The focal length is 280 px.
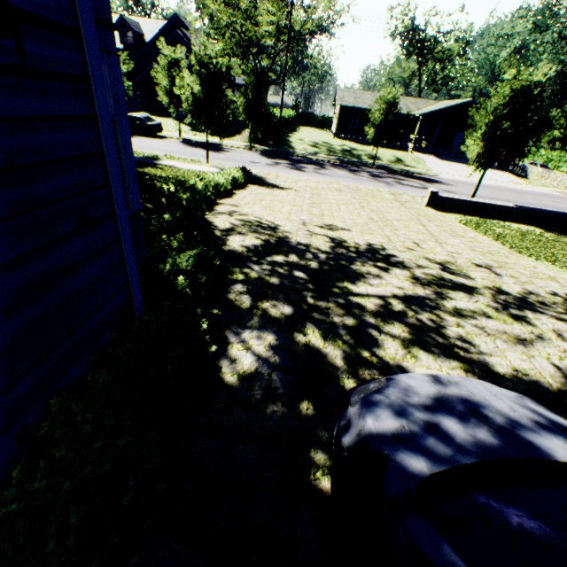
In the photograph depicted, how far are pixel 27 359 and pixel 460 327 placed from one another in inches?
221

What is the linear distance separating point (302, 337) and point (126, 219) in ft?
8.95

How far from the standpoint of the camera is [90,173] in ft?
6.84

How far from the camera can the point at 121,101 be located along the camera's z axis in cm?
305

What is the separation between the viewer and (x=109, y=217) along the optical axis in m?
2.36

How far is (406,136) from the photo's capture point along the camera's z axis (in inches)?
1592

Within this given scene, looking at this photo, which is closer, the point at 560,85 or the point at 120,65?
the point at 120,65

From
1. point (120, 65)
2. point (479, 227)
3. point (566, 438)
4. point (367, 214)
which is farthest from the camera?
point (479, 227)

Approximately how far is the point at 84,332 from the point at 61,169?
4.04 feet

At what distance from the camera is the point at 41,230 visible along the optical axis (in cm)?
176

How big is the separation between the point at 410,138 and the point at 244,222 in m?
39.9

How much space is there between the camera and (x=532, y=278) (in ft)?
22.9

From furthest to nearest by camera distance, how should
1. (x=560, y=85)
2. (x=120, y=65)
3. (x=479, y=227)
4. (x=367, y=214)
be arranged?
(x=560, y=85) > (x=479, y=227) > (x=367, y=214) > (x=120, y=65)

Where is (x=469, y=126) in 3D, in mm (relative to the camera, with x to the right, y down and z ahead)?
(26107, -22014, 39688)

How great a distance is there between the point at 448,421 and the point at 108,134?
3341 mm

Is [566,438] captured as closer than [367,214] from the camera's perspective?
Yes

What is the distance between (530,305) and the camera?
5.84 m

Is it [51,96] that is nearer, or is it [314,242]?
[51,96]

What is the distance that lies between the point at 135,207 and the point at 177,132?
33594mm

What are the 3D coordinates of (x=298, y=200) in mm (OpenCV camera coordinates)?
(634, -3591, 12289)

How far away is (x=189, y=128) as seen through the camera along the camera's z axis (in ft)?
112

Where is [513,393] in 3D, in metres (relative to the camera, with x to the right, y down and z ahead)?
(2.06, 0.99, 2.54)

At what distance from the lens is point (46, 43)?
1.61 meters
